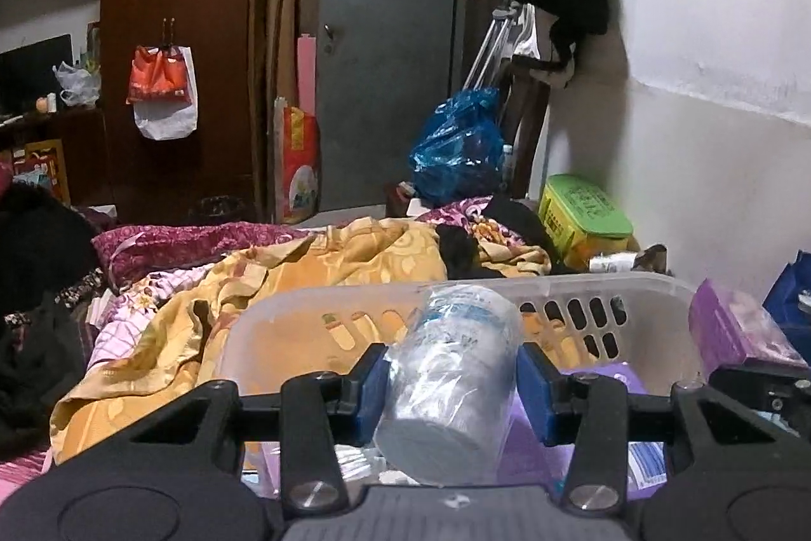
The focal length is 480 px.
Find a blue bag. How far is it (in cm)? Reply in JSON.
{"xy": [458, 152], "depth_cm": 151.7}
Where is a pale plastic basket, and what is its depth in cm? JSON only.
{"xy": [585, 318], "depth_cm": 29.8}
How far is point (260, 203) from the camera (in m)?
2.264
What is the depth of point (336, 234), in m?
1.184
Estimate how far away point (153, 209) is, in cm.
204.3
